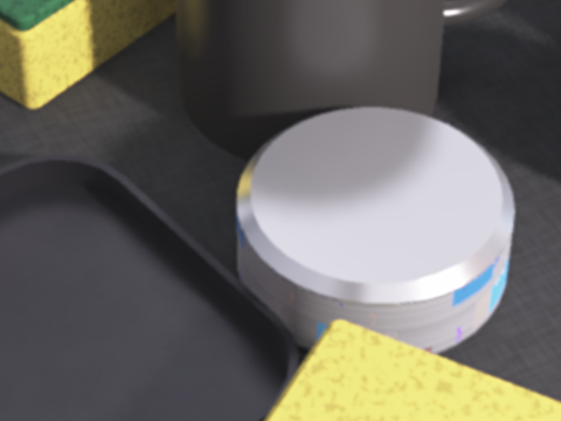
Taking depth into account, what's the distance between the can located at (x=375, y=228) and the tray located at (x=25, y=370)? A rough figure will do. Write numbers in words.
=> Eleven centimetres
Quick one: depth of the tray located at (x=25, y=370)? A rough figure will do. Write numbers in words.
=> Fifty-nine centimetres
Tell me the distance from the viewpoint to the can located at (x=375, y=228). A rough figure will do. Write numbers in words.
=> Fifty-eight centimetres
